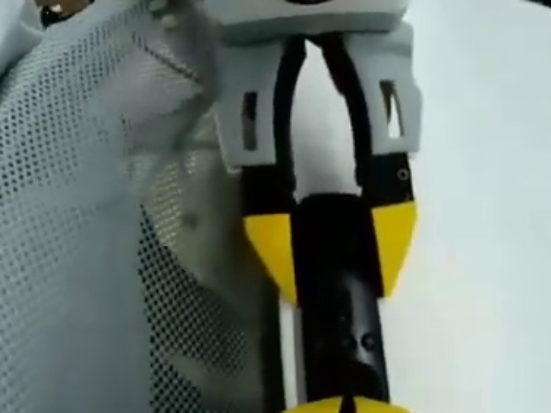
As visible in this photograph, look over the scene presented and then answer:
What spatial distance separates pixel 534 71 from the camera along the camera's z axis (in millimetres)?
249

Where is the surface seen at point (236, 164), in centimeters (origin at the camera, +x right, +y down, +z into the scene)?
(-1.7, -1.8, 13.0)

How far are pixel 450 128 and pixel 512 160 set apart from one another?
54 millimetres

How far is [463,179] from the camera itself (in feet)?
0.585

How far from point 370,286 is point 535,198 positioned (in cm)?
14.4

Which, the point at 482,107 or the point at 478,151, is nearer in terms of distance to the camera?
the point at 478,151

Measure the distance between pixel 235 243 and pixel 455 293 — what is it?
0.130 m

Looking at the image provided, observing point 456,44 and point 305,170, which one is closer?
point 305,170

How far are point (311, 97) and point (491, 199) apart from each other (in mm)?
165

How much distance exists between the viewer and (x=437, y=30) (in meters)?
0.318

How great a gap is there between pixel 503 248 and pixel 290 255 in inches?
4.98

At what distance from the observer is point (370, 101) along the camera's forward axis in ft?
0.413

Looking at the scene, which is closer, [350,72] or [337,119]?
[350,72]

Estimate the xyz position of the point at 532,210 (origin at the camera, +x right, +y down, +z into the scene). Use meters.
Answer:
(0.167, -0.003, 0.154)

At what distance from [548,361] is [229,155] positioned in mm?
194

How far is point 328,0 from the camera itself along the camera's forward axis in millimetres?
90

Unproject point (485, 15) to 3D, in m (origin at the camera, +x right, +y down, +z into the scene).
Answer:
(0.317, -0.338, 0.356)

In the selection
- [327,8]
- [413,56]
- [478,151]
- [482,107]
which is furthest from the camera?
[413,56]

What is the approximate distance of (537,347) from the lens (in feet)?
0.353

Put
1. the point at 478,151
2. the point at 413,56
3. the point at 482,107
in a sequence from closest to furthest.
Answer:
the point at 478,151, the point at 482,107, the point at 413,56

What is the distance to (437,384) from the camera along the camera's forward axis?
0.115 meters

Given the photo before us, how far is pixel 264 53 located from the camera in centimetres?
12.9

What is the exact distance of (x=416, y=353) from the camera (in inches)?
4.98
